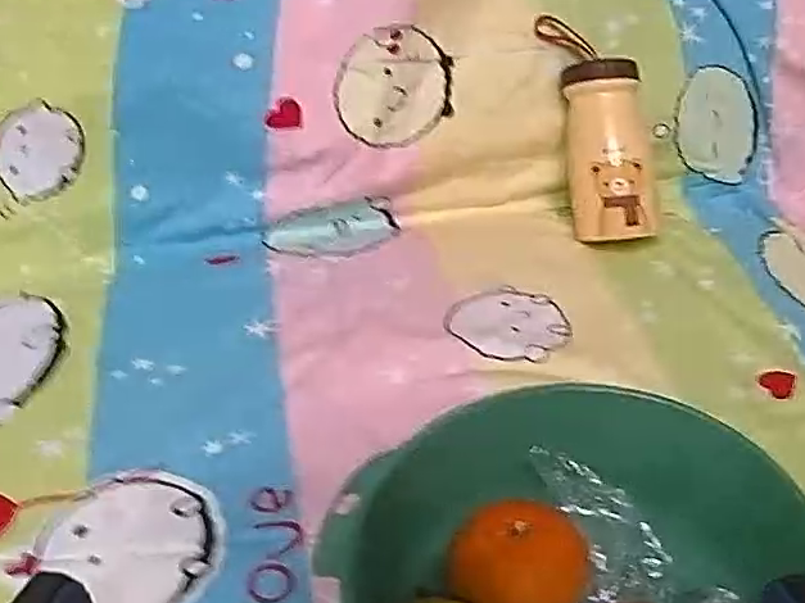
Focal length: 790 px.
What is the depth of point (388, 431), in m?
0.448
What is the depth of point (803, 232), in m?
0.678
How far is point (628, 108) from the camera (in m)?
0.570
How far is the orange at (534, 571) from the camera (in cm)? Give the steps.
Physical size ~ 6.2 cm
Opposite edges: (463, 524), (578, 600)
Size in pixels = sqrt((578 - 463)**2 + (600 - 524)**2) = 138 px
Depth = focal length * physical size / size in pixels = 790 * 6.2 / 138 = 35.5 cm
